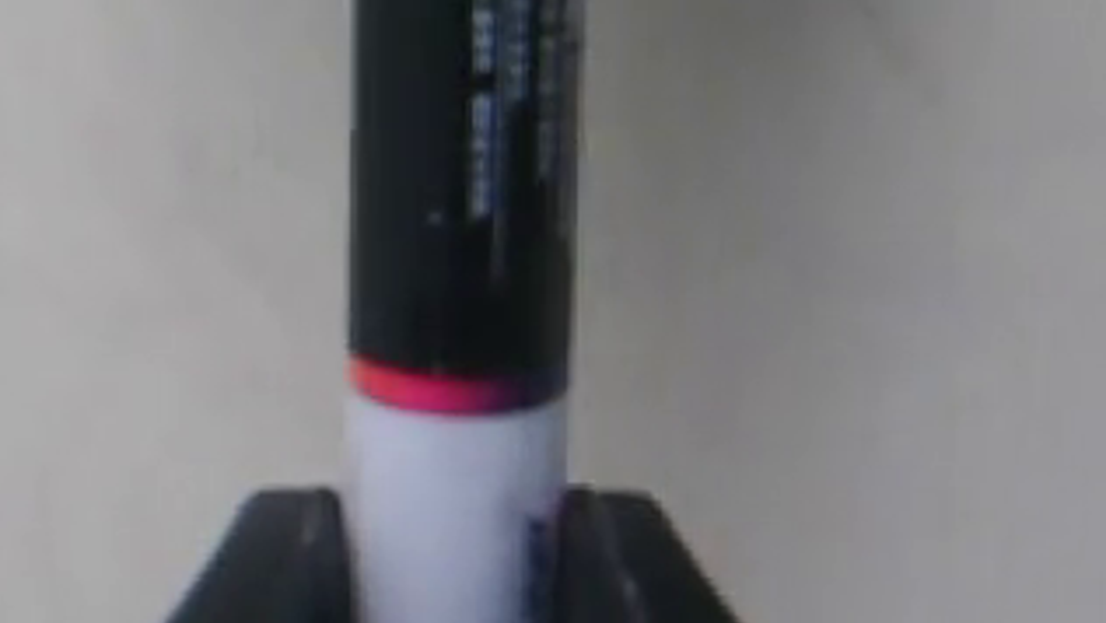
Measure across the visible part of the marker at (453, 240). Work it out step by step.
Physical size ≈ 1.3 cm
Edge pixels: (352, 239), (572, 243)
Apparent size = √((572 - 352)² + (243 - 239)²) = 220 px
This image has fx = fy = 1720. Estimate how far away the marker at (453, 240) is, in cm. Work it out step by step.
Distance = focal length × physical size / apparent size = 1720 × 1.3 / 220 = 10.2 cm
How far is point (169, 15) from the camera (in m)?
0.16
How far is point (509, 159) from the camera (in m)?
0.10
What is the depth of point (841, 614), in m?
0.16
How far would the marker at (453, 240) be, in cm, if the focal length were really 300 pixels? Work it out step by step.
Distance = focal length × physical size / apparent size = 300 × 1.3 / 220 = 1.8 cm
